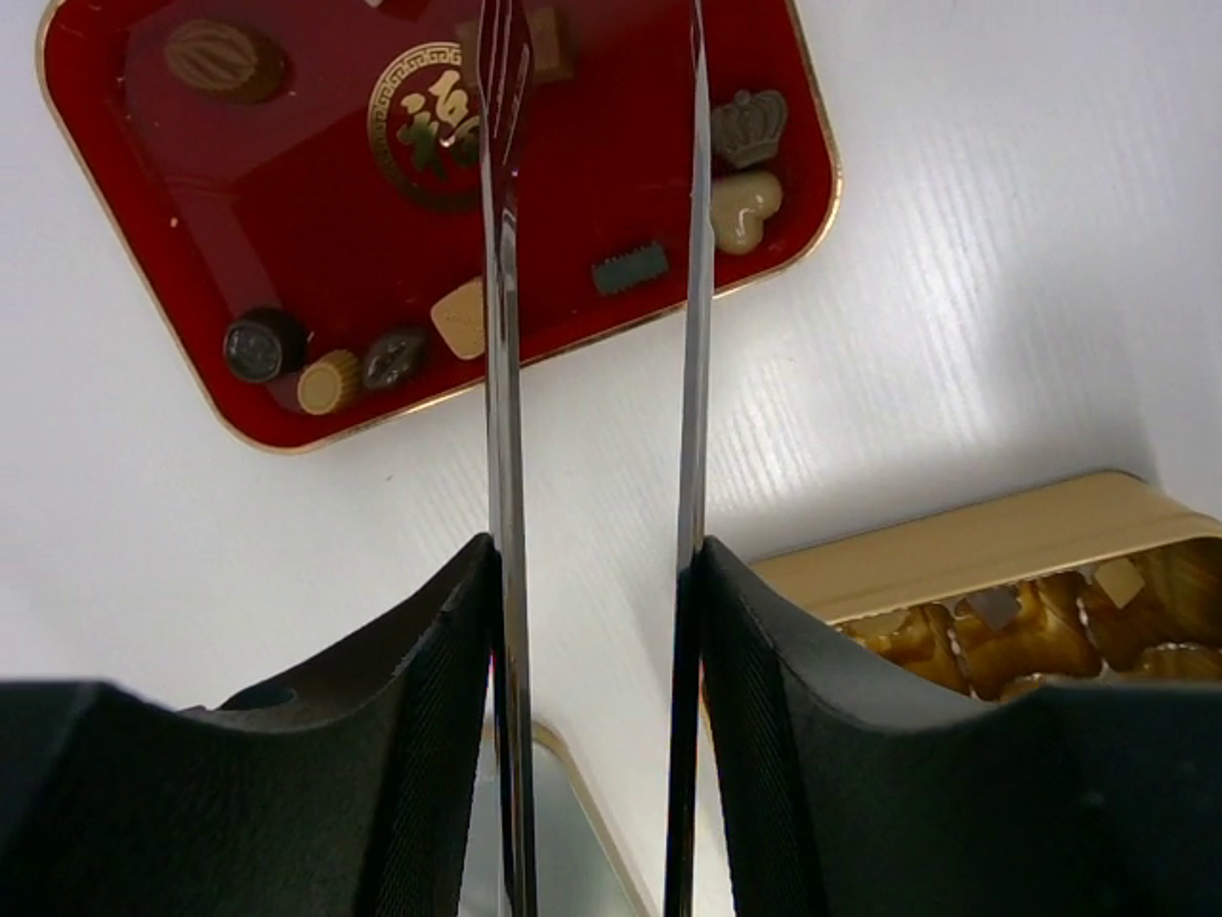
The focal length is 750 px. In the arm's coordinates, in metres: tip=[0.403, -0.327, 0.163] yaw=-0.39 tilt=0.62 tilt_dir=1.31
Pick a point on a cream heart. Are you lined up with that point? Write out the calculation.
Cream heart: pixel (749, 199)
Spot straight below the gripper: (631, 412)
Error right in the image ~ 0.038 m
Error up in the image ~ 0.076 m
Image right, in the arm's axes = (cos(yaw), sin(yaw)) = (cos(-0.39), sin(-0.39)) = (0.925, -0.380)
Image up, in the arm's axes = (-sin(yaw), cos(yaw)) = (0.380, 0.925)
Move = error right * image right + error up * image up = 0.038 * (0.925, -0.380) + 0.076 * (0.380, 0.925) = (0.064, 0.056) m
Goal = tip + move = (0.403, -0.327) + (0.064, 0.056) = (0.467, -0.271) m
Length of the move = sqrt(0.064**2 + 0.056**2) = 0.085 m
Lined up (within 0.02 m)? 0.085 >= 0.02, so no
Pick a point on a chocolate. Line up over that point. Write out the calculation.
Chocolate: pixel (264, 342)
Spot straight below the gripper: (631, 412)
Error right in the image ~ -0.134 m
Error up in the image ~ 0.027 m
Image right, in the arm's axes = (cos(yaw), sin(yaw)) = (cos(-0.39), sin(-0.39)) = (0.925, -0.380)
Image up, in the arm's axes = (-sin(yaw), cos(yaw)) = (0.380, 0.925)
Move = error right * image right + error up * image up = -0.134 * (0.925, -0.380) + 0.027 * (0.380, 0.925) = (-0.114, 0.076) m
Goal = tip + move = (0.403, -0.327) + (-0.114, 0.076) = (0.289, -0.251) m
Length of the move = sqrt((-0.114)**2 + 0.076**2) = 0.137 m
Lined up already (within 0.02 m)? 0.137 >= 0.02, so no
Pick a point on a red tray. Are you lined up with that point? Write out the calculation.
Red tray: pixel (243, 205)
Spot straight below the gripper: (631, 412)
Error right in the image ~ -0.145 m
Error up in the image ~ 0.076 m
Image right, in the arm's axes = (cos(yaw), sin(yaw)) = (cos(-0.39), sin(-0.39)) = (0.925, -0.380)
Image up, in the arm's axes = (-sin(yaw), cos(yaw)) = (0.380, 0.925)
Move = error right * image right + error up * image up = -0.145 * (0.925, -0.380) + 0.076 * (0.380, 0.925) = (-0.105, 0.125) m
Goal = tip + move = (0.403, -0.327) + (-0.105, 0.125) = (0.298, -0.202) m
Length of the move = sqrt((-0.105)**2 + 0.125**2) = 0.163 m
Lined up (within 0.02 m)? 0.163 >= 0.02, so no
